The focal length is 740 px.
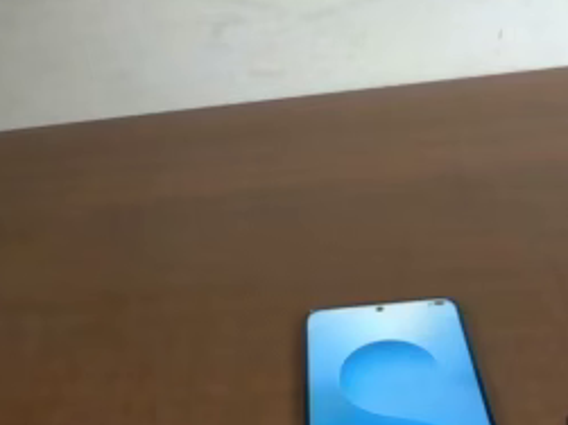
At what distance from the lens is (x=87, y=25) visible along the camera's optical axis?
59.1 cm

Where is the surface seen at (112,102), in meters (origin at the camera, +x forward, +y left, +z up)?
(0.627, 0.150, 0.095)

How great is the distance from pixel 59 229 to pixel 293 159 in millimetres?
168

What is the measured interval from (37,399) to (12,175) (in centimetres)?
26.2

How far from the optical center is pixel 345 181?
1.606 feet

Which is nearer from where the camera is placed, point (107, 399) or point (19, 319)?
point (107, 399)

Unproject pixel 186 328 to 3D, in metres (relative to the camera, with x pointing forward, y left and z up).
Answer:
(0.380, 0.051, -0.060)

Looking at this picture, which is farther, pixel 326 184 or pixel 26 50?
pixel 26 50

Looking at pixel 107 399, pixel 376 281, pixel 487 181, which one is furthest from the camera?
pixel 487 181

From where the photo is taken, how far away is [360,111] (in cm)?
57.6

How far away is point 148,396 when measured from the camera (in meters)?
0.341

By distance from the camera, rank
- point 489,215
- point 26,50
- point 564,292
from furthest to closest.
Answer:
point 26,50 > point 489,215 > point 564,292

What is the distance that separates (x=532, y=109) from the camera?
0.542 m

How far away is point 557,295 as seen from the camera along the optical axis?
0.368 m

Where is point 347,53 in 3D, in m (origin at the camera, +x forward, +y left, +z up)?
(0.603, -0.051, 0.130)

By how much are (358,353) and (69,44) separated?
0.393 meters

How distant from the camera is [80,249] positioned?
1.501 feet

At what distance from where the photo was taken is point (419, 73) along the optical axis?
24.08 inches

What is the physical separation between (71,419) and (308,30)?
374 millimetres

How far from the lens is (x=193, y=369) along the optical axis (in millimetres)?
353

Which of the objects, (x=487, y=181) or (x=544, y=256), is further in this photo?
(x=487, y=181)

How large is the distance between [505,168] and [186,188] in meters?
0.210

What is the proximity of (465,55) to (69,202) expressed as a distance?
1.095 feet
